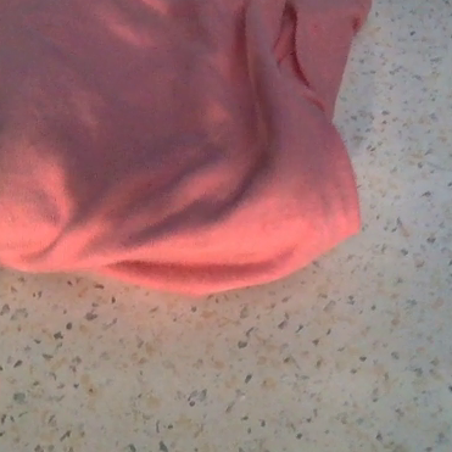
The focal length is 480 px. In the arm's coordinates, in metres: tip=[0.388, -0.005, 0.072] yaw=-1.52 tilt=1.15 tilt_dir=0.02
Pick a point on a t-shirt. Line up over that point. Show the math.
T-shirt: at (74, 116)
Spot straight below the gripper: (214, 443)
Offset right in the image ~ -0.056 m
Offset up in the image ~ 0.103 m
Image right, in the arm's axes = (cos(yaw), sin(yaw)) = (cos(-1.52), sin(-1.52)) = (0.051, -0.999)
Image up, in the arm's axes = (-sin(yaw), cos(yaw)) = (0.999, 0.051)
Move = offset right * image right + offset up * image up = -0.056 * (0.051, -0.999) + 0.103 * (0.999, 0.051) = (0.100, 0.061) m
Target = tip + move = (0.388, -0.005) + (0.100, 0.061) = (0.488, 0.056) m
Length of the move = sqrt(0.100**2 + 0.061**2) = 0.117 m
Lined up to begin with (within 0.02 m)? 0.117 >= 0.02, so no
